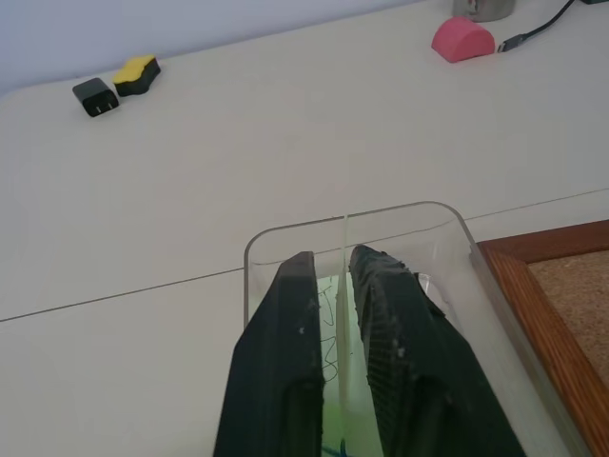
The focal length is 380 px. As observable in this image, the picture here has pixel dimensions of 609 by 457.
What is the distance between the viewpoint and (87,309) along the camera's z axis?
241mm

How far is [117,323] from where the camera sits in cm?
23.0

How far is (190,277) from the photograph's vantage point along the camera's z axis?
24.7 centimetres

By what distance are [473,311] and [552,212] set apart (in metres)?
0.10

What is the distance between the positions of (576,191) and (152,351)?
0.948 feet

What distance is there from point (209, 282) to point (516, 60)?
1.276 feet

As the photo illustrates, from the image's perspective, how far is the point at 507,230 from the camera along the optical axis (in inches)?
9.03

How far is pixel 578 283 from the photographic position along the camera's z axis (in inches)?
7.39

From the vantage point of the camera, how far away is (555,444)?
0.482 feet

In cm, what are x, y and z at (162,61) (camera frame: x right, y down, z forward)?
(-21.4, -25.6, 55.3)

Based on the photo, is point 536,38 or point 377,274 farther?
point 536,38

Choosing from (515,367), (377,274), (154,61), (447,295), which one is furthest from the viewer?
(154,61)

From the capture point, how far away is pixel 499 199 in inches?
9.94

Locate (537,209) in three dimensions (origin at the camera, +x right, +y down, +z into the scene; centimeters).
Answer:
(15.2, -1.4, 24.1)

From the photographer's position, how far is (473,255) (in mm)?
219

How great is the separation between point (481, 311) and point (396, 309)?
152 millimetres

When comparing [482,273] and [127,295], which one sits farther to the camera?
[127,295]

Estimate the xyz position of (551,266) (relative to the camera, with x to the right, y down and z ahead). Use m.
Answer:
(0.132, 0.018, 0.198)

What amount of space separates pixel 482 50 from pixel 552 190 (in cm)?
23.2

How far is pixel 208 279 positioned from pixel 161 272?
0.123ft

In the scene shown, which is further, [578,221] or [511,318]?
[578,221]

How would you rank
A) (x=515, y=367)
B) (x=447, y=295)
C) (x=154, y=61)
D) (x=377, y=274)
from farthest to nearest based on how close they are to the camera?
(x=154, y=61)
(x=447, y=295)
(x=515, y=367)
(x=377, y=274)

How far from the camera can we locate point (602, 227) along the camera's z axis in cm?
21.0
